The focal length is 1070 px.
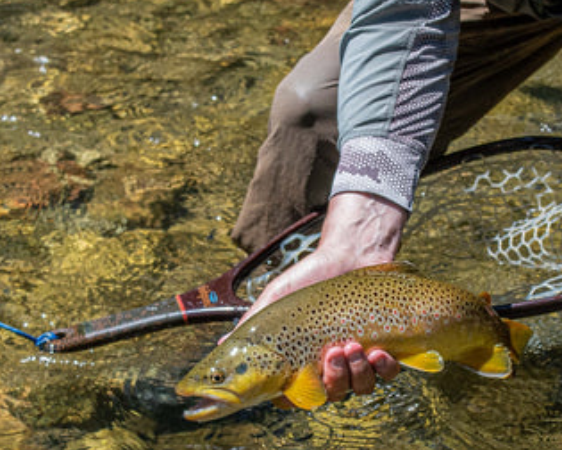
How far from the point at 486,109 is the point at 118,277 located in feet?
4.71

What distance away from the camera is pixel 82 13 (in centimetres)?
616

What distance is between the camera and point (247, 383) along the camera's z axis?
2.32m

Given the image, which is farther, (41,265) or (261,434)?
(41,265)

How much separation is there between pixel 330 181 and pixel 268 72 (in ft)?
7.01

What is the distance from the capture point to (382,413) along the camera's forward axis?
3147mm

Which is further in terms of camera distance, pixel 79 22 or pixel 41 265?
pixel 79 22

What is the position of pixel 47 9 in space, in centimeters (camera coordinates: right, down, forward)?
(-129, -119, 622)

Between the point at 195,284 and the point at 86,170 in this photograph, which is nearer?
the point at 195,284

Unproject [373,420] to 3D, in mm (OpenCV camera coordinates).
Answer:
(273, 577, 3124)

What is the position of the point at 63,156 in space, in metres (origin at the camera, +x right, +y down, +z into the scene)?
(-0.94, -0.29, 4.76)

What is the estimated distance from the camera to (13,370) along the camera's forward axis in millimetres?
3443

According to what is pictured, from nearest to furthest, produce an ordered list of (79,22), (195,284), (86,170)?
(195,284)
(86,170)
(79,22)

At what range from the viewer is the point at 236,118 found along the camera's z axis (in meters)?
4.98

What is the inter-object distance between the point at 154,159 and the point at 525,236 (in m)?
1.73

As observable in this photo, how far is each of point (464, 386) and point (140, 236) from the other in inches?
59.4

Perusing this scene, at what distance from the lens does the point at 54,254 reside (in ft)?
13.4

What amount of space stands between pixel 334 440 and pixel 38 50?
3.38 meters

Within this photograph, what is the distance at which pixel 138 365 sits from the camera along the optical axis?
343 centimetres

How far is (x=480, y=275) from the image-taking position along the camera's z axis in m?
3.64

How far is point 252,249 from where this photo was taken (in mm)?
3519

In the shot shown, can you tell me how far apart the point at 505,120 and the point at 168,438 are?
2.39 meters

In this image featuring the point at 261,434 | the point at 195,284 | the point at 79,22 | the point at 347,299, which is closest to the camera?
the point at 347,299
